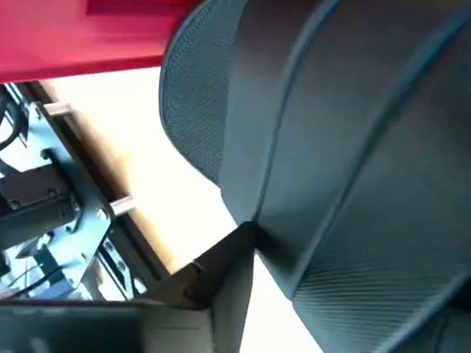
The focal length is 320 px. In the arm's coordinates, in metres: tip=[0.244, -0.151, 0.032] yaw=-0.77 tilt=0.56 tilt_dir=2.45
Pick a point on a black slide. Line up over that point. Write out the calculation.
Black slide: at (372, 168)
Where the gripper would land: (296, 235)
Gap right in the image ~ 0.027 m
Gap up in the image ~ 0.036 m
Image right, in the arm's axes = (cos(yaw), sin(yaw)) = (cos(-0.77), sin(-0.77)) = (0.718, -0.696)
Image up, in the arm's axes = (-sin(yaw), cos(yaw)) = (0.696, 0.718)
Move = gap right * image right + gap up * image up = 0.027 * (0.718, -0.696) + 0.036 * (0.696, 0.718) = (0.044, 0.007) m
Target = tip + move = (0.244, -0.151) + (0.044, 0.007) = (0.288, -0.144) m
Length of the move = sqrt(0.044**2 + 0.007**2) = 0.045 m
Lined up before the move (within 0.02 m)? 0.045 >= 0.02, so no
